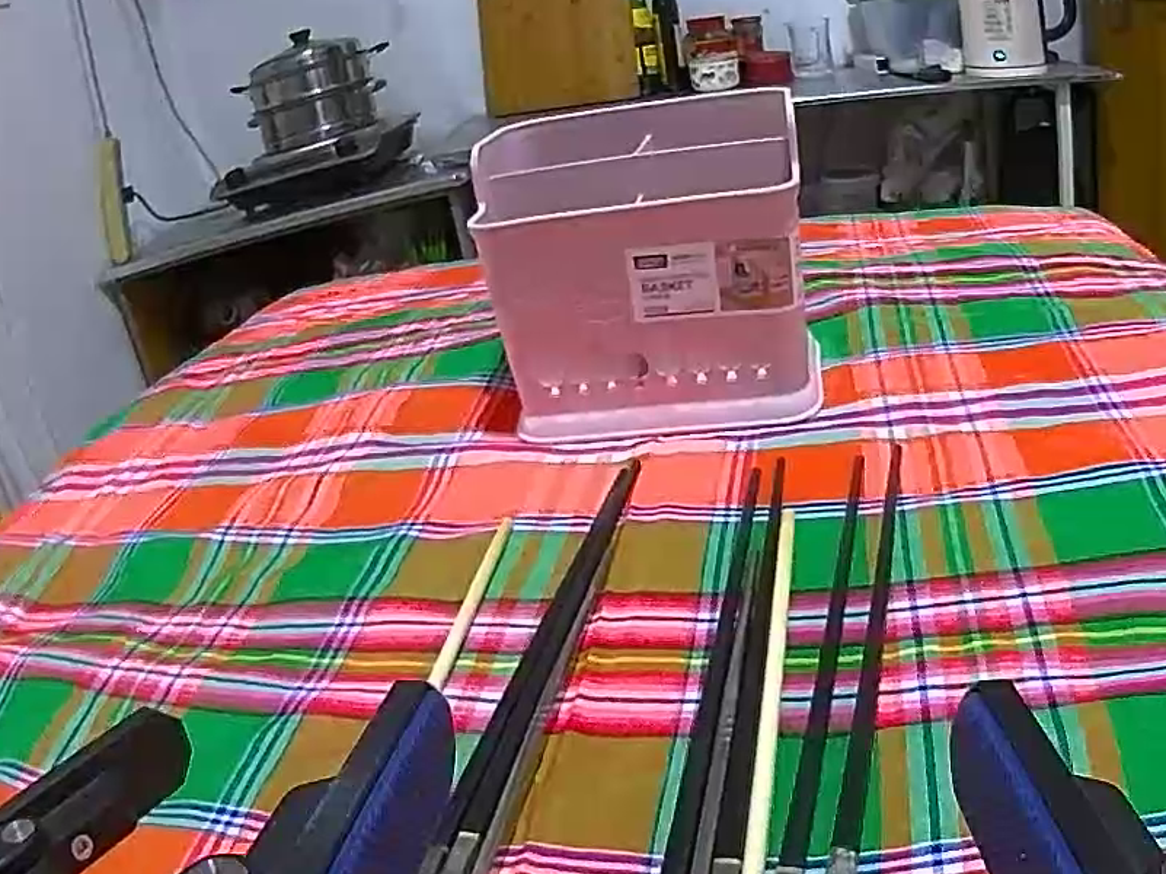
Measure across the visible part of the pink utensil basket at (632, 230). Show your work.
Actual size ≈ 13.7 cm
Edges: (488, 285), (796, 252)
Apparent size = √((796 - 488)² + (285 - 252)²) = 310 px
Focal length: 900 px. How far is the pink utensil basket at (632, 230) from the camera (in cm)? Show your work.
Distance = focal length · actual size / apparent size = 900 · 13.7 / 310 = 39.8 cm
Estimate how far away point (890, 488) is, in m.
0.339
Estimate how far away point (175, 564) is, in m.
0.370
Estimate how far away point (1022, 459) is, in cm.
34.0
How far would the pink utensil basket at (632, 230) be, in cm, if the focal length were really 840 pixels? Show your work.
Distance = focal length · actual size / apparent size = 840 · 13.7 / 310 = 37.1 cm
